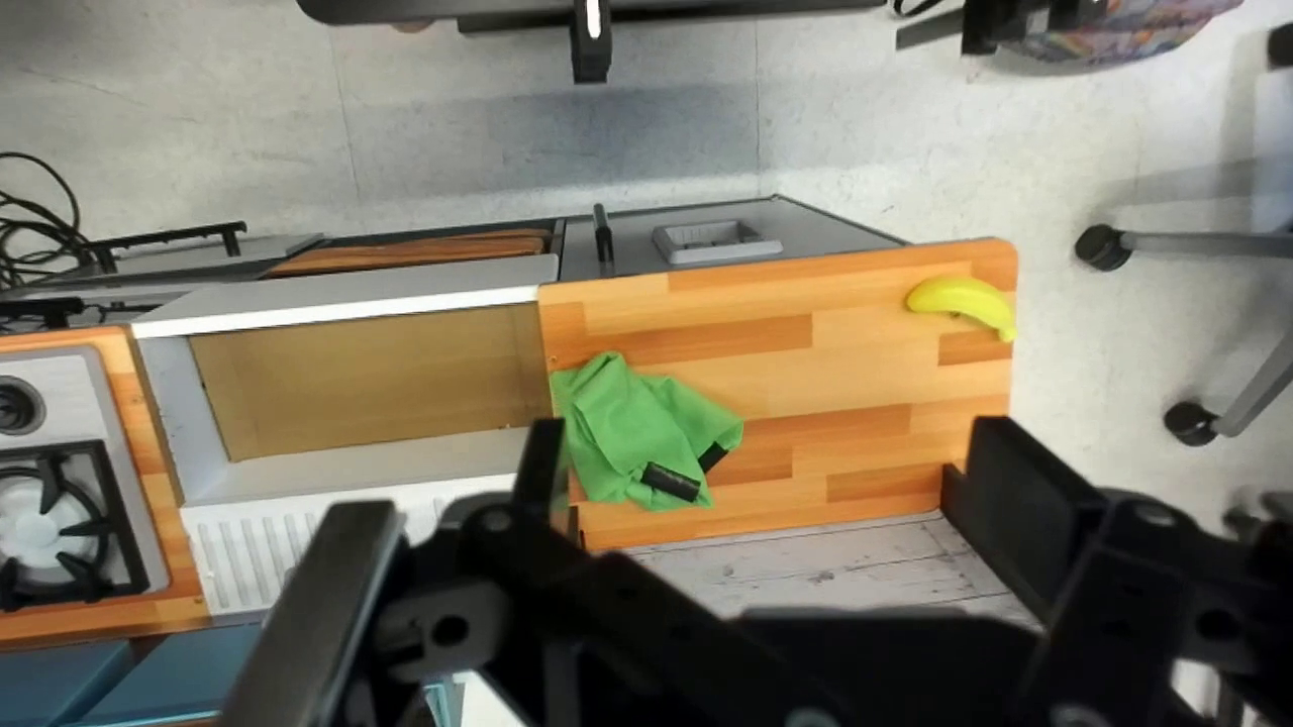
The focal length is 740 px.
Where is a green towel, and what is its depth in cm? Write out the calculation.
Location: (639, 420)
Edges: (556, 404), (701, 468)
Size in pixels = √((701 - 556)² + (468 - 404)²) = 158 px
Actual size ≈ 13.2 cm
Depth = focal length · actual size / size in pixels = 740 · 13.2 / 158 = 61.8 cm
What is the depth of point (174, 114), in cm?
107.4
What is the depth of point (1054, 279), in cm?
120.9
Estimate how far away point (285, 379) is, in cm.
69.5
